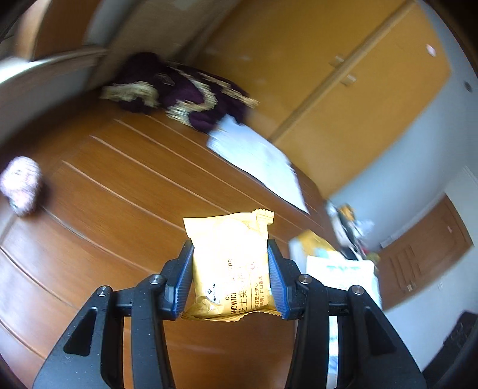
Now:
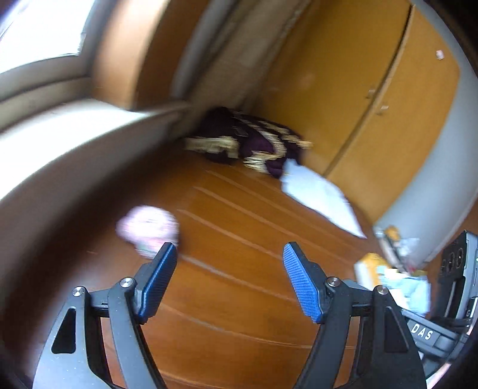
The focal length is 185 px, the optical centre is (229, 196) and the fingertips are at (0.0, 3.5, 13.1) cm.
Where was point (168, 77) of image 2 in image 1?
[80, 22]
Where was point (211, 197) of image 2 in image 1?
[105, 147]
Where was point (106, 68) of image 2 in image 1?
out of view
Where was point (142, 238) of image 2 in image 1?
[11, 192]
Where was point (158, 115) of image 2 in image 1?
[60, 61]
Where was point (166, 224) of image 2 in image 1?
[27, 175]
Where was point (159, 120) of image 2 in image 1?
[67, 68]
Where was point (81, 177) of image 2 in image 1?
out of view
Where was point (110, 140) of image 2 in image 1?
[2, 94]
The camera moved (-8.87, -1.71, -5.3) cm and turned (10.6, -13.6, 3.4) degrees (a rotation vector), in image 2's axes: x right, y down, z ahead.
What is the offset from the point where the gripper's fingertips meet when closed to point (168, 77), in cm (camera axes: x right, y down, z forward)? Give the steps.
Match in image 1: (80, 22)
Lens distortion: too large to triangulate
Estimated depth ≈ 22.9 cm
Right of the camera ≈ -9.3 cm
Down from the camera ≈ -18.2 cm
Offset = (right, down, depth) − fingertips = (-9.3, -18.2, 22.9) − (0.0, 3.5, 13.1) = (-9.3, -21.7, 9.8) cm
Between the fingers? no
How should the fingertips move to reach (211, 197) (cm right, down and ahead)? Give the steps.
Match in image 1: (105, 147)
Lens distortion: too large to triangulate
Estimated depth ≈ 29.4 cm
Right of the camera = (x − centre x) × depth / focal length = (211 − 229) × 29.4 / 185 = -2.9 cm
Down from the camera = (y − centre y) × depth / focal length = (197 − 196) × 29.4 / 185 = 0.2 cm
Offset = (right, down, depth) − fingertips = (-2.9, 0.2, 29.4) − (0.0, 3.5, 13.1) = (-2.9, -3.3, 16.3) cm
Between the fingers? no
